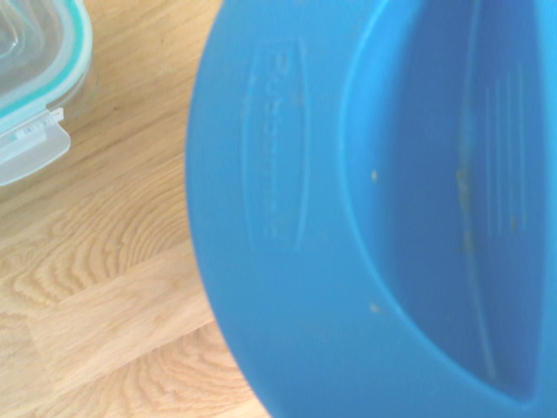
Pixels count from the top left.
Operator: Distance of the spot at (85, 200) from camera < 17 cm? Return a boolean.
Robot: false
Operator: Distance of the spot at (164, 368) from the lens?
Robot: The depth of the spot at (164, 368) is 31.4 cm.
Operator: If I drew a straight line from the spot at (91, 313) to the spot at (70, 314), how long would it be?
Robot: The real-world distance between the spot at (91, 313) and the spot at (70, 314) is approximately 1.2 cm.
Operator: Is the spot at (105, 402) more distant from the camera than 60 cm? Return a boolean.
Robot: false
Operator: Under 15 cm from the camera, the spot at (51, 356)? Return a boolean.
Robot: false
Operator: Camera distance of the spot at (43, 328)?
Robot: Seen from the camera, the spot at (43, 328) lies at a depth of 31.7 cm.
